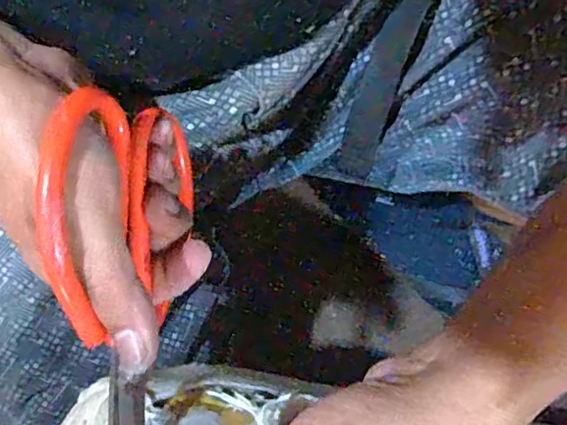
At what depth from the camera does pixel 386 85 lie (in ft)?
1.23

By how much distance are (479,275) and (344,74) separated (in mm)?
344

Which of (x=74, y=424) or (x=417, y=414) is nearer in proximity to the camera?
(x=417, y=414)

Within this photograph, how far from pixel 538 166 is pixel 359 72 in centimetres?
11.5

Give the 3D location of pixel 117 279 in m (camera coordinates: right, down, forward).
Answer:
(-0.063, 0.025, 0.215)

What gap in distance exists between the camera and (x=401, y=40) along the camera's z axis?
0.37 m

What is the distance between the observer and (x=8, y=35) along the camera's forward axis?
235mm

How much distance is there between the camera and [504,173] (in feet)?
1.23

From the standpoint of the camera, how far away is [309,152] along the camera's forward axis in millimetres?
409

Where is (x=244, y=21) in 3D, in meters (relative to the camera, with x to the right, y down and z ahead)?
(-0.022, -0.100, 0.322)

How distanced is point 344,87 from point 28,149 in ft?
0.74

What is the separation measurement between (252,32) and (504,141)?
6.07 inches

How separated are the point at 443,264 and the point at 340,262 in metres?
0.11

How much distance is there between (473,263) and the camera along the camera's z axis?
653 millimetres

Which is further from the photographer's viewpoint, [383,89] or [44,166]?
[383,89]

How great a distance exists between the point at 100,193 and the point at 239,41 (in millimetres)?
144

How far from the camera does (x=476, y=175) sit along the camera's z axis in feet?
1.29

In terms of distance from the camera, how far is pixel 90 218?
0.21m

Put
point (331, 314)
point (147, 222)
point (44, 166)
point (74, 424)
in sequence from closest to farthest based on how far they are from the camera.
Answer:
point (44, 166) → point (147, 222) → point (74, 424) → point (331, 314)

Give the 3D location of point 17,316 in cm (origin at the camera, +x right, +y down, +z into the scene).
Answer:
(-16.3, 6.4, 33.9)

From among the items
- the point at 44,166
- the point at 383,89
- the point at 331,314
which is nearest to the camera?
the point at 44,166

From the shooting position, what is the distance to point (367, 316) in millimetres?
673

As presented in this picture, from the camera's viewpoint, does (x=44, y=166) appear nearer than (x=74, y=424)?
Yes
